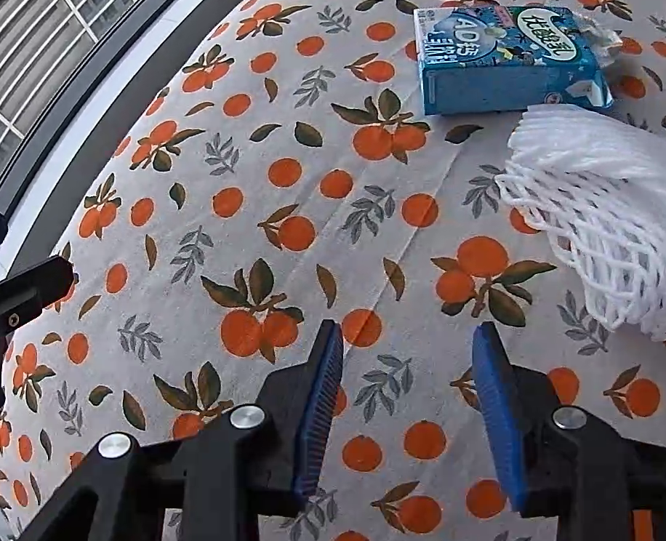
**Question:** depth from camera for pixel 296,261
Measure in inches. Round it. Just the number.
**Answer:** 10

**Question:** I need to know: is the orange-print cloth at pixel 261,220 over 20 inches from the camera?
**Answer:** Nope

**Question:** Tell me how far into the scene the blue drink carton at pixel 505,59 sits, measured from the camera. Measure in inches. Round it. Just the number.
**Answer:** 8

**Question:** Let me check the distance from the orange-print cloth at pixel 261,220 to the blue drink carton at pixel 505,59. Measure in inches. Round it. Just the number.
**Answer:** 7

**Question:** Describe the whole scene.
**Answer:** A dark gripper with two blue-lined fingers reaches over a pale cloth printed with orange fruit and leaves. A blue-green package and a piece of white mesh netting lie toward the upper right. A pale frame and a grid of light lines show in the upper left corner.

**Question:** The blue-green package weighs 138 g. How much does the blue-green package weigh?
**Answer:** 138 g

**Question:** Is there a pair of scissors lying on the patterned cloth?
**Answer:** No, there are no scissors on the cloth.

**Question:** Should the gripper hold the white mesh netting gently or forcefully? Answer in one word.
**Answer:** Gently

